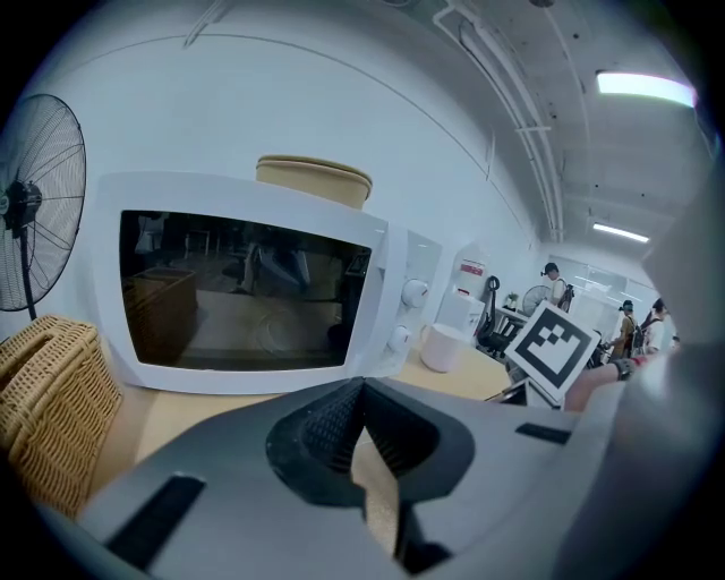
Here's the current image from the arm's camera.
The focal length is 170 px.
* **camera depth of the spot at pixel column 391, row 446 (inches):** 2.9
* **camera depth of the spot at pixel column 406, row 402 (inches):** 2.9
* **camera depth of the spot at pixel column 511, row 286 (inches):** 93.6
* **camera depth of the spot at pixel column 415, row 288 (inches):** 9.0
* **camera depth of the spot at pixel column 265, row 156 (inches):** 6.9
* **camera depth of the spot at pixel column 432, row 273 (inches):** 10.0
